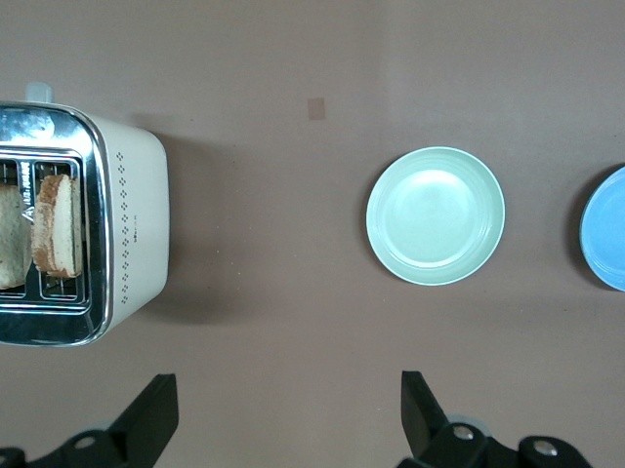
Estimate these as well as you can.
Prompt: If this photo were rotated 90 degrees counterclockwise, would the toaster at (115, 161) end up nearer the top or bottom?
Response: bottom

Prompt: Should an alarm that triggers when the bread slice at (57, 229) is left of the gripper in the camera view stay silent?
Response: no

Prompt: If you swept your gaze across the photo from one side edge to the other, which edge, right or left, should you start from to reach the pale mint-green plate at (435, 209) as late as possible?
Response: left

